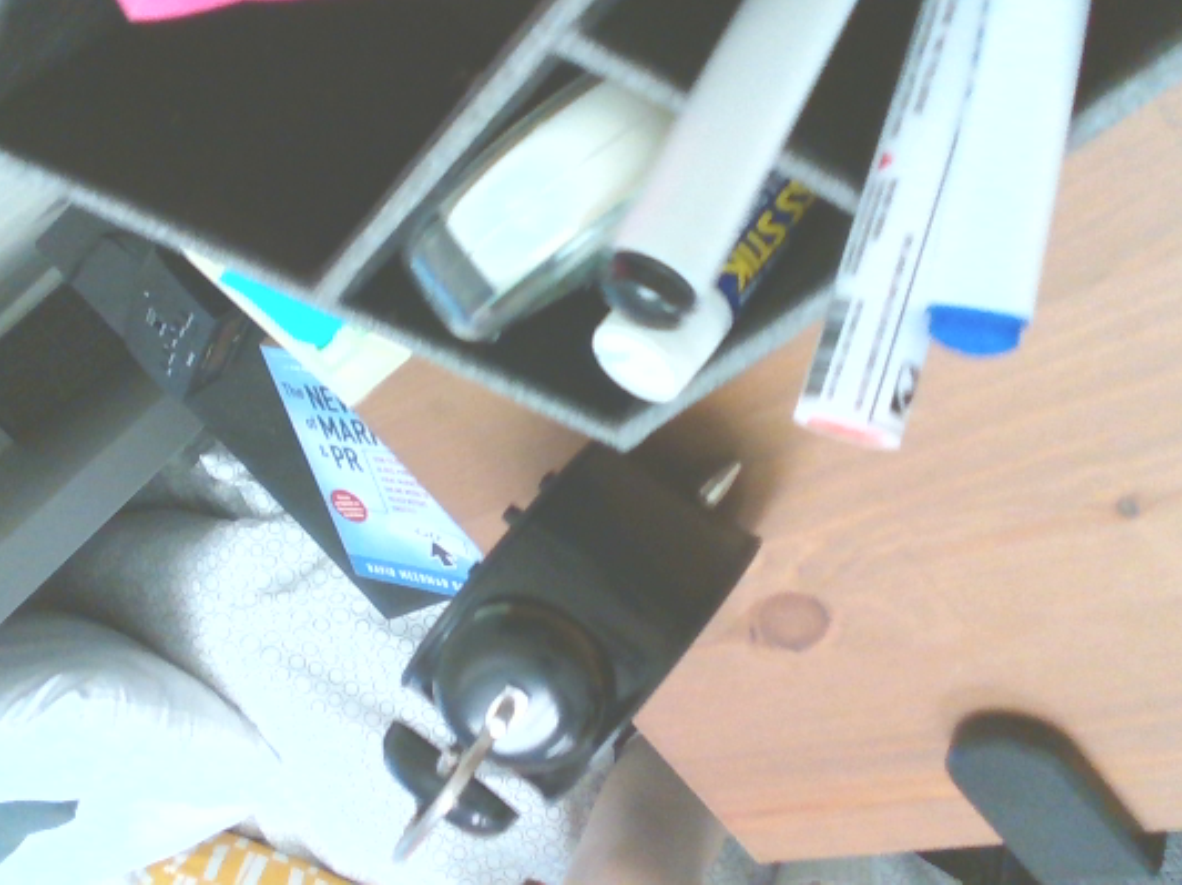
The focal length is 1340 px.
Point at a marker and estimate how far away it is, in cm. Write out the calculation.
Pixel: (681, 229)
Edges: (721, 39), (813, 87)
Apparent size = √((813 - 721)² + (87 - 39)²) = 104 px
True size ≈ 1.5 cm
Depth = focal length × true size / apparent size = 1340 × 1.5 / 104 = 19.3 cm
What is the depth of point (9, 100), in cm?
23.2
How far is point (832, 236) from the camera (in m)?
0.24
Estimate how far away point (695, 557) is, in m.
0.33
